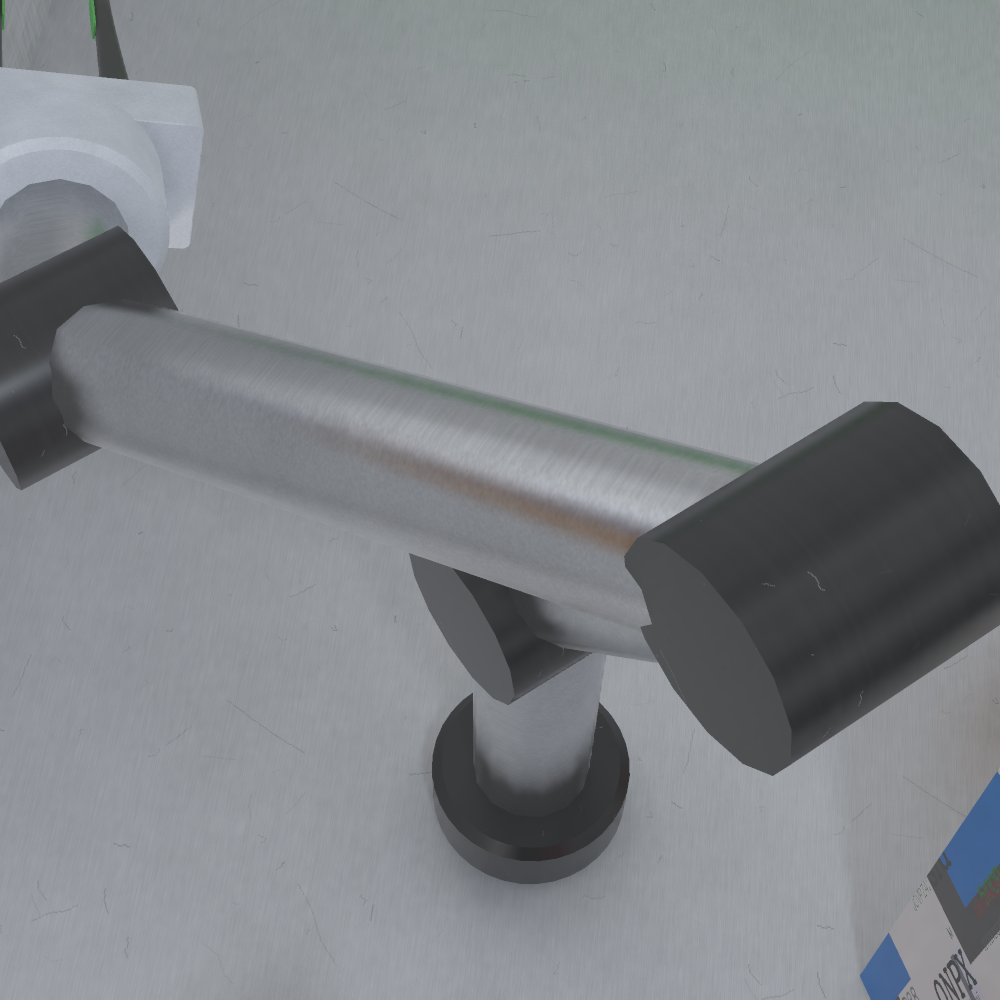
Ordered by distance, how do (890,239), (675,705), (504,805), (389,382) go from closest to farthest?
(389,382) → (504,805) → (675,705) → (890,239)

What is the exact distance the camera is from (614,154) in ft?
2.945

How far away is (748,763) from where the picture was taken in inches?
15.61

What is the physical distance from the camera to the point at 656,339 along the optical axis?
84.1cm

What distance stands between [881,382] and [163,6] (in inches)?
16.63

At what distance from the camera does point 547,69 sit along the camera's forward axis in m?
0.926

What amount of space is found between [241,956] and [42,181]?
0.302m

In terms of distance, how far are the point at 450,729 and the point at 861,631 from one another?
355mm

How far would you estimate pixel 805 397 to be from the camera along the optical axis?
0.826 metres

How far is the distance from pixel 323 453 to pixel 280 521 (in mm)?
338

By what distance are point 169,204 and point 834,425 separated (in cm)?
33.1

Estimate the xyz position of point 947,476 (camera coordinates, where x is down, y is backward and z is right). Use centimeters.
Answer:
(-0.5, -37.7, 9.4)

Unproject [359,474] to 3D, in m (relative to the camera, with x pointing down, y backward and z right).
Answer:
(-0.006, -0.450, -0.035)

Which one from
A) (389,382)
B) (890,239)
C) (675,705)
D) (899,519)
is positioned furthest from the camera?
(890,239)

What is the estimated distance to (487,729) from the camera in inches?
24.98

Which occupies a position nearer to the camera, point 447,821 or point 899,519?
point 899,519

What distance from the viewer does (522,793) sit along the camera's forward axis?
0.666 metres

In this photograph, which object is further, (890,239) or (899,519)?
(890,239)

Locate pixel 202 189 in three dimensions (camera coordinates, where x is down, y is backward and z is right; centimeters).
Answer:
(-15.2, -88.3, -14.6)

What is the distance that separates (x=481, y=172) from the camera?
2.922 feet

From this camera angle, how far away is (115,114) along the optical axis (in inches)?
24.15

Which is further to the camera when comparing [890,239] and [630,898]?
[890,239]

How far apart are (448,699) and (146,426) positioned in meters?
0.280
